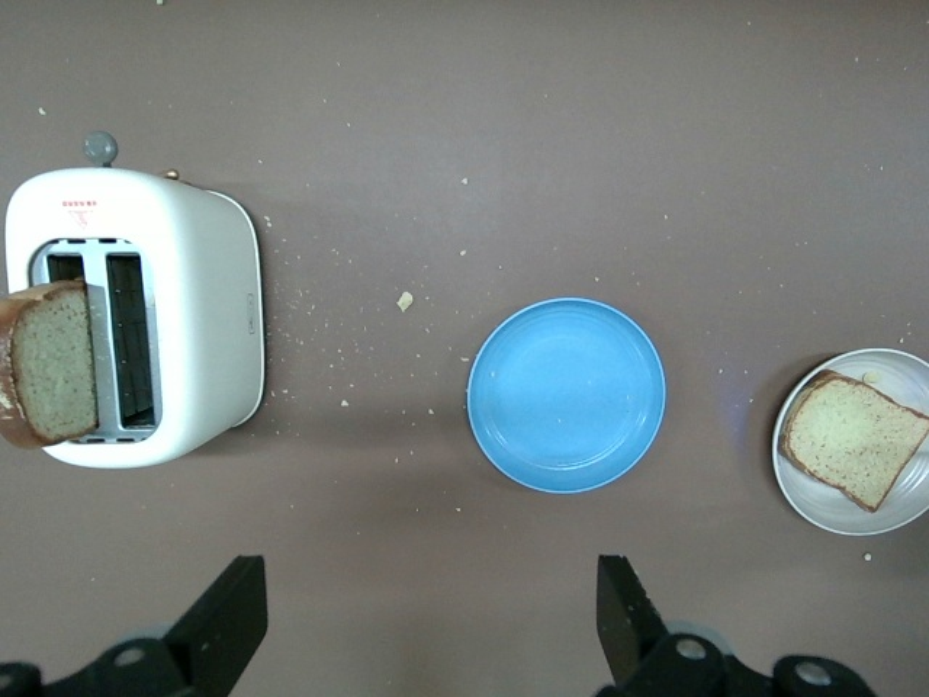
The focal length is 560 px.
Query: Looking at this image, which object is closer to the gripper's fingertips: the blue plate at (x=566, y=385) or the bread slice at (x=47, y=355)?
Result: The bread slice.
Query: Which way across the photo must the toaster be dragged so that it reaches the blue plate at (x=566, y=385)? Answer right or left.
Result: Right.
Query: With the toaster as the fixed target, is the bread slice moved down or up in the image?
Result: Up.
